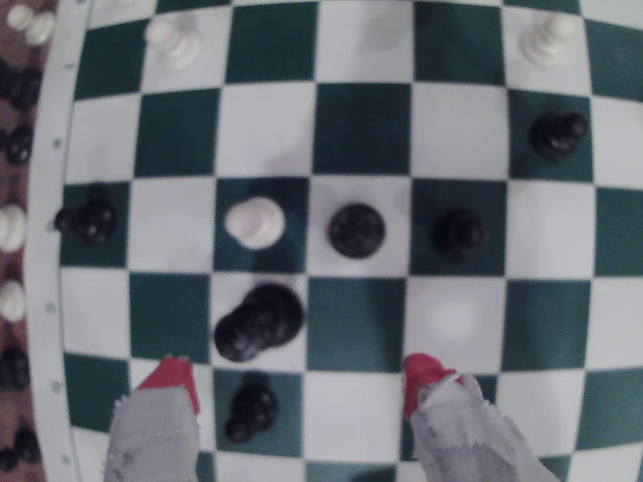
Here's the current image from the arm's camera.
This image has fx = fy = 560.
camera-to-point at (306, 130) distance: 209mm.
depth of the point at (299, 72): 209mm.
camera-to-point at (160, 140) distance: 215mm.
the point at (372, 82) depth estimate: 206mm.
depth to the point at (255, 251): 211mm.
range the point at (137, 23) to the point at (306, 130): 96mm.
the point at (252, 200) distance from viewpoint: 198mm.
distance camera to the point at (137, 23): 216mm.
